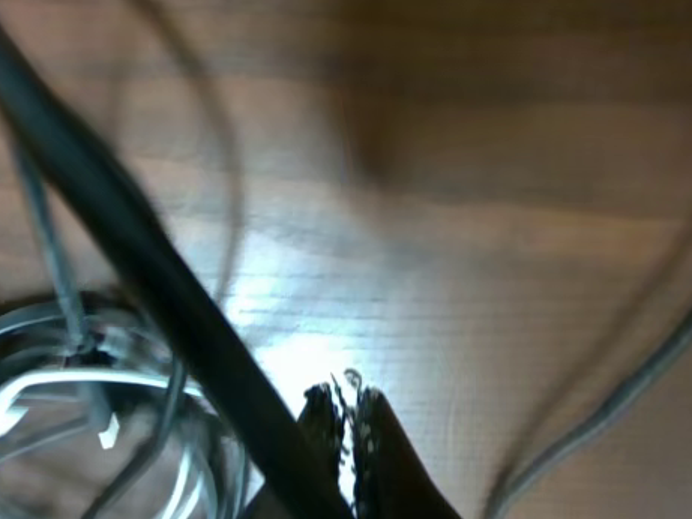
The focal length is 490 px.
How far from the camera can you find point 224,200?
0.133 meters

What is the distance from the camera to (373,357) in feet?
0.495

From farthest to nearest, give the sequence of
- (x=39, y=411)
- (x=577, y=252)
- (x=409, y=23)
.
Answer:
(x=39, y=411) > (x=577, y=252) > (x=409, y=23)

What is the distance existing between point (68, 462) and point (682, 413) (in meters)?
0.208

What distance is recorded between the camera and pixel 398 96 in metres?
0.123

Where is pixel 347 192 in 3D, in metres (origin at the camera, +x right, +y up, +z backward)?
(0.000, 0.018, -0.132)

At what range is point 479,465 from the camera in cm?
16.7

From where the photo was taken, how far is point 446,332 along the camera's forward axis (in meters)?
0.148

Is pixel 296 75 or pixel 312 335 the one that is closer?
pixel 296 75

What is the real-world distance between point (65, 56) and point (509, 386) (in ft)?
0.512

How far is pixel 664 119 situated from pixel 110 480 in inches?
8.11

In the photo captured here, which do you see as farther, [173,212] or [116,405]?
[116,405]

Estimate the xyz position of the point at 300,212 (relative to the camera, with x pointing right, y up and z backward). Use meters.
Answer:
(-0.012, 0.013, -0.134)

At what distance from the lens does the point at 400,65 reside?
0.393 feet

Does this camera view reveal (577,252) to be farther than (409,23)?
Yes

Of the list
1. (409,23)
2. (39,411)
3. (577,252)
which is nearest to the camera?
(409,23)

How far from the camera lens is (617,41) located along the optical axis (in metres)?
0.117

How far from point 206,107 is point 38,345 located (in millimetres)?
92

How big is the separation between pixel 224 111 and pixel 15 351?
10.1 centimetres

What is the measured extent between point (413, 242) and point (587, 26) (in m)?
0.067

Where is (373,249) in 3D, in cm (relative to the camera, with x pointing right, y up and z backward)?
(0.8, 0.3, -13.8)

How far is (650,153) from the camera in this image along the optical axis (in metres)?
0.127

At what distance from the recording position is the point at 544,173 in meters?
0.129
